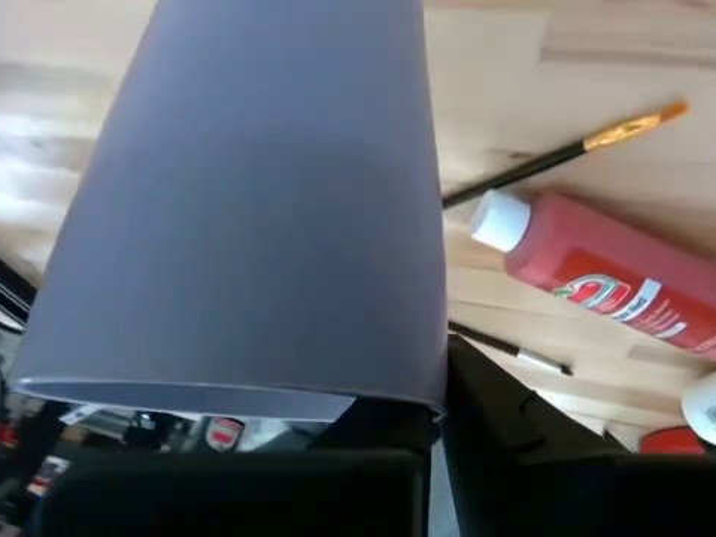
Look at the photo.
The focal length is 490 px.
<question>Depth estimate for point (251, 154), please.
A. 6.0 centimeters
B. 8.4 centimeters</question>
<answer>B</answer>
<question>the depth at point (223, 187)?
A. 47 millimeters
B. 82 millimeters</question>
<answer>B</answer>
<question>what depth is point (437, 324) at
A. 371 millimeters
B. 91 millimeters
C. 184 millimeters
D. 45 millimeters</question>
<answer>B</answer>
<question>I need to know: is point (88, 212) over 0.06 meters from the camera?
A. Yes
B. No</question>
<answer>A</answer>
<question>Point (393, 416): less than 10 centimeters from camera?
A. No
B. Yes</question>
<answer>B</answer>
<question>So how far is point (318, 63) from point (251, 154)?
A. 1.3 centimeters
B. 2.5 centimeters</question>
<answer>B</answer>
